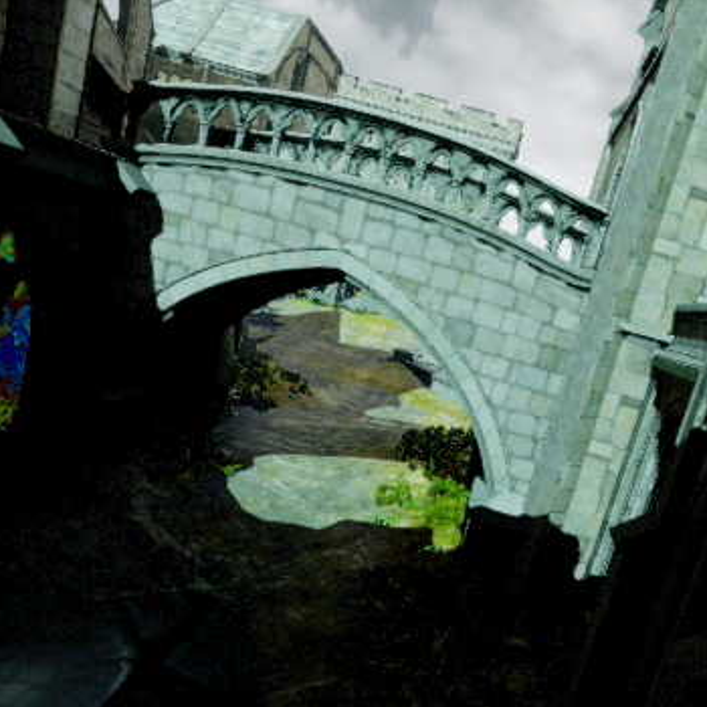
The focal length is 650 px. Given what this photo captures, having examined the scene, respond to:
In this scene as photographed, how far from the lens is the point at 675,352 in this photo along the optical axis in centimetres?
982

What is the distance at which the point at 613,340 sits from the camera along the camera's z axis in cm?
1065

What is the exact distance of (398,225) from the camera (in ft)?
38.9

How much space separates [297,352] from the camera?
35.7 metres

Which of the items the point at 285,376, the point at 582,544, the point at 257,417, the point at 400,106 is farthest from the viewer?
the point at 400,106

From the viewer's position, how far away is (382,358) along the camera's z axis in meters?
38.7

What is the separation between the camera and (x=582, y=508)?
11111 mm

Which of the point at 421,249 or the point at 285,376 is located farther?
the point at 285,376

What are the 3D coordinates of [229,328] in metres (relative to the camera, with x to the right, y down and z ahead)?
(-2.95, -0.55, 16.78)

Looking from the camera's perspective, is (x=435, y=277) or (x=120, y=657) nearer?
(x=120, y=657)

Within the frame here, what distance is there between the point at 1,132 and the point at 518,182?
768 cm

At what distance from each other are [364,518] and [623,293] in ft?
24.6

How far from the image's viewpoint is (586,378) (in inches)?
416

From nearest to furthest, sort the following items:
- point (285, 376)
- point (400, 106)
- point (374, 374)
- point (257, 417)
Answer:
point (257, 417)
point (285, 376)
point (374, 374)
point (400, 106)

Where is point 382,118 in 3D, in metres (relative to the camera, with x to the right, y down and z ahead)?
(0.60, -4.10, 11.92)

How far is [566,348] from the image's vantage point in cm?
1127

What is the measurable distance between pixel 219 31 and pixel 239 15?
7.71ft

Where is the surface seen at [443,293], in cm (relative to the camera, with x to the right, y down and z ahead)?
(168, -105, 1175)

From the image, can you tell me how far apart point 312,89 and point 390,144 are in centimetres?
4864

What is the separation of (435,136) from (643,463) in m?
6.77

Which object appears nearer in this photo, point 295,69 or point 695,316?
point 695,316

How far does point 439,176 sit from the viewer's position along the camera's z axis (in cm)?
1488

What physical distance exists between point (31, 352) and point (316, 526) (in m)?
6.17
